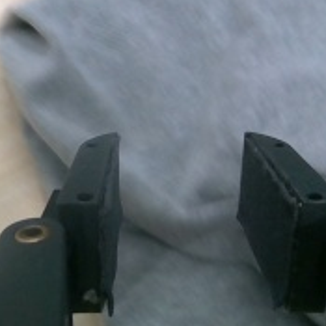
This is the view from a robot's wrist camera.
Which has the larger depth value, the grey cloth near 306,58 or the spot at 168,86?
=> the grey cloth near 306,58
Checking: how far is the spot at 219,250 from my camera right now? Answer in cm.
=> Its depth is about 12.1 cm.
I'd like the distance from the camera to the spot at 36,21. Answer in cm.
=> Approximately 15.0 cm.
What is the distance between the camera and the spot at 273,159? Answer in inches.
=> Its depth is about 3.5 in.
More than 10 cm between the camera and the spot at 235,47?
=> yep
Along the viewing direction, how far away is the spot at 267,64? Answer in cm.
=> The camera is 17.6 cm from the spot at 267,64.
